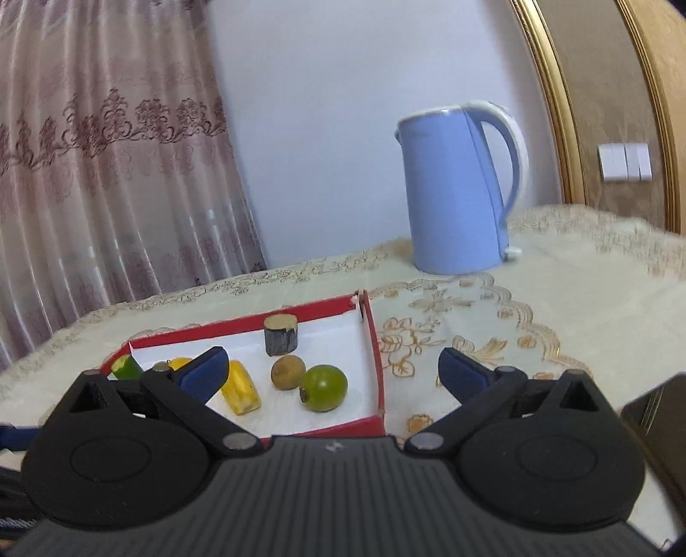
By true physical size, the smaller of the blue kettle and the green tomato near 325,384 is the green tomato.
the green tomato near 325,384 is the destination; in depth from the camera, the blue kettle goes closer
To reach the green tomato near 325,384, the blue kettle would have to move horizontally in the image, toward the left.
